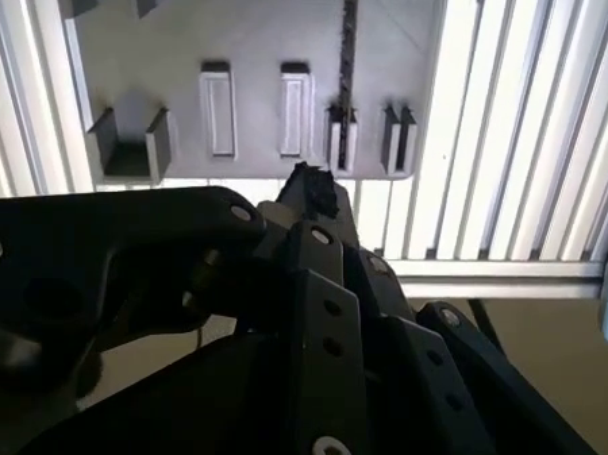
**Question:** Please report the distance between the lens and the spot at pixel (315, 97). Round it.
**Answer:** 13 inches

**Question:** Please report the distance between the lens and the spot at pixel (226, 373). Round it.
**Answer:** 3 inches

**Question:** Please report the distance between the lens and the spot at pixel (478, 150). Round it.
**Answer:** 14 inches

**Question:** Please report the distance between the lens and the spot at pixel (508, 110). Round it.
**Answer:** 13 inches

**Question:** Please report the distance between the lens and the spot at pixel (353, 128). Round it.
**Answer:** 13 inches

